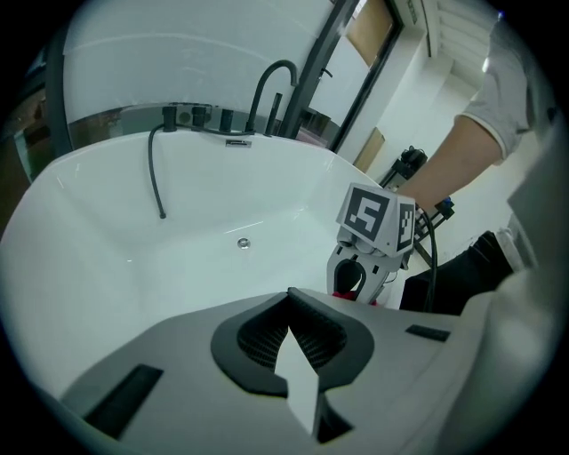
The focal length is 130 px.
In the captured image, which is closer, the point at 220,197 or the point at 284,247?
the point at 220,197

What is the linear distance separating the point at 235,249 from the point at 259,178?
1.188ft

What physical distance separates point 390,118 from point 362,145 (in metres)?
0.64

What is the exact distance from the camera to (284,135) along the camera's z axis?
1.08 m

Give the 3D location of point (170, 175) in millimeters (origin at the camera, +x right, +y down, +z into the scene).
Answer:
(-392, -170, 357)

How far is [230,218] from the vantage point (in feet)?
2.12

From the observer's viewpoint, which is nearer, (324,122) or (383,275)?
(383,275)

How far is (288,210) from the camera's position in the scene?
0.88m

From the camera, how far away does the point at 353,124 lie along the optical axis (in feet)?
4.70

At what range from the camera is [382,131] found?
1.36 metres

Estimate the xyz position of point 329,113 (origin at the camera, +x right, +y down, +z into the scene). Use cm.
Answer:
(46.2, -121.1, 116.3)

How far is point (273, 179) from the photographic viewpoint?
2.196ft

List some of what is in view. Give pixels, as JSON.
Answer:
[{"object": "dark hose", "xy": [152, 173]}, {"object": "black faucet", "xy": [259, 90]}]

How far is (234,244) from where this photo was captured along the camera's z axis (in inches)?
25.33

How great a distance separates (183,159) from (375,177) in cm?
216.7

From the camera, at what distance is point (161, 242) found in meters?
0.45

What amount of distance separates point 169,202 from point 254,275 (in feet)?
1.49

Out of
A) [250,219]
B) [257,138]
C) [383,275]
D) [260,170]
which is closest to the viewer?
[383,275]
